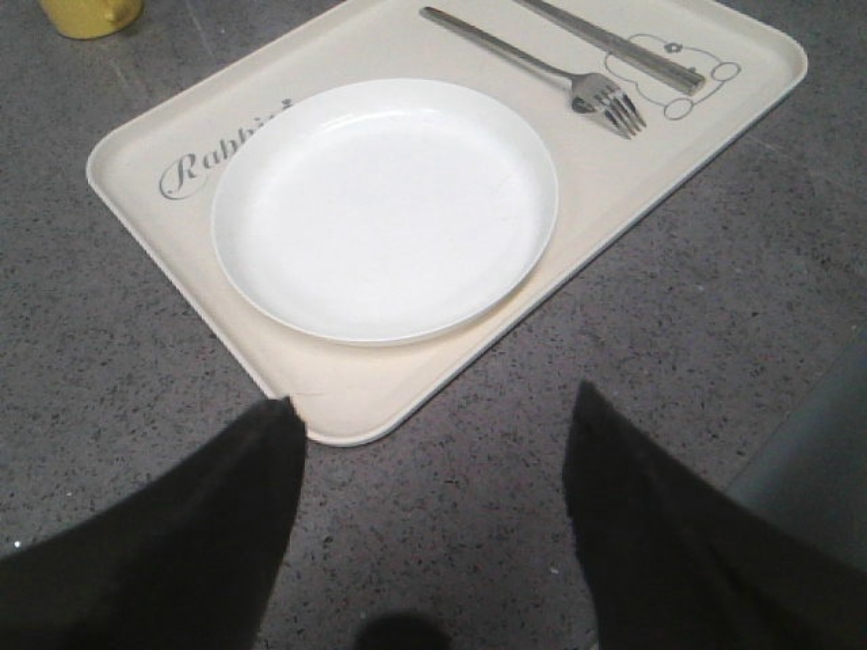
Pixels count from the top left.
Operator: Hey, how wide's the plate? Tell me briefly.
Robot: Just about 182 mm.
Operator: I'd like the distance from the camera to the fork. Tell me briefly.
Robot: 409 mm or so.
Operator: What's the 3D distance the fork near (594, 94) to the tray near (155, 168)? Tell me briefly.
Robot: Roughly 270 mm.
